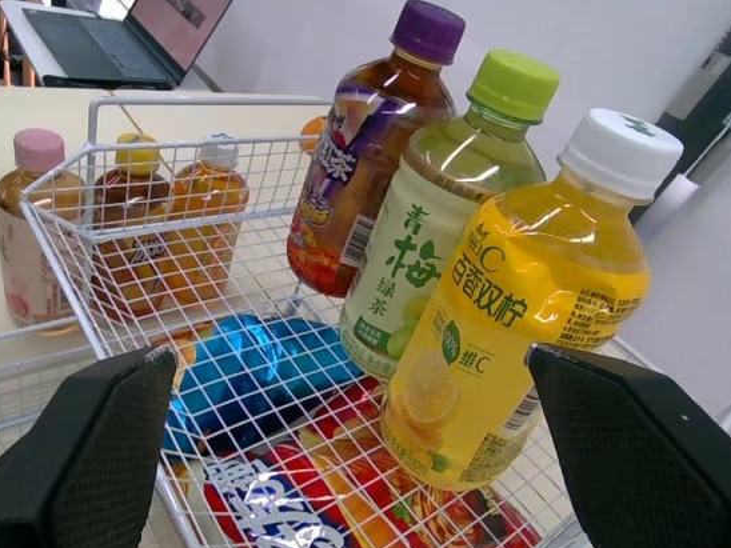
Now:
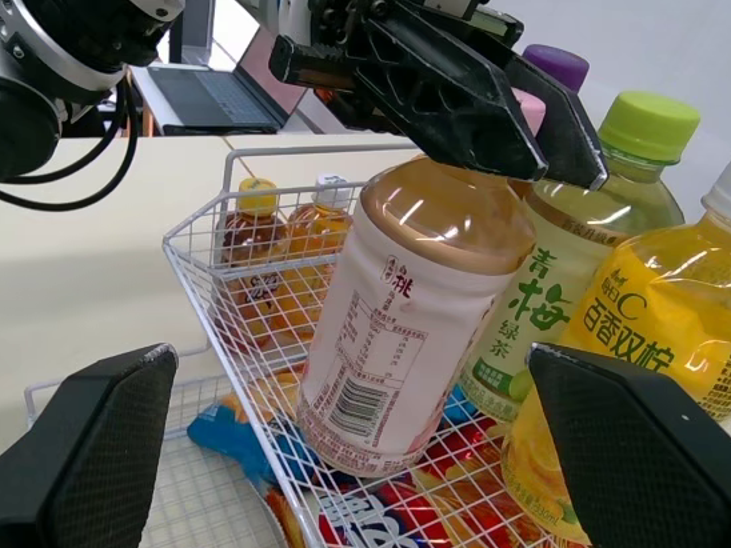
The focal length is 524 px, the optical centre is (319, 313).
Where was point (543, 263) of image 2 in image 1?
[416, 219]
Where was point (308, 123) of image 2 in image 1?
[207, 81]
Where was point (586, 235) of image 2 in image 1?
[455, 191]
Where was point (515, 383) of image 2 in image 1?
[393, 340]
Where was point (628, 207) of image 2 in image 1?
[497, 166]
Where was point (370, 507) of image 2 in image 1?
[255, 471]
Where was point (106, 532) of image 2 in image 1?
on the gripper
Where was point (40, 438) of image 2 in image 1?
on the gripper
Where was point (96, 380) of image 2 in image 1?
on the gripper
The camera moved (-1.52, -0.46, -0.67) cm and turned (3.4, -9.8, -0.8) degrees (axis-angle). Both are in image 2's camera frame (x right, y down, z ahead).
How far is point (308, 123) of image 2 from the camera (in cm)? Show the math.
Match in image 1: (207, 81)
Lens distortion: small
With the camera's turn undone = (207, 81) rotated by (-3.4, 9.8, 0.8) degrees = (303, 121)
Disparity in x = 303 - 308 = -5 px, too small to triangulate
Estimated depth: about 105.7 cm
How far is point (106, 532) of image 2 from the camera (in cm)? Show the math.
Match in image 1: it moves with the camera, so can't triangulate
Estimated depth: about 6.9 cm
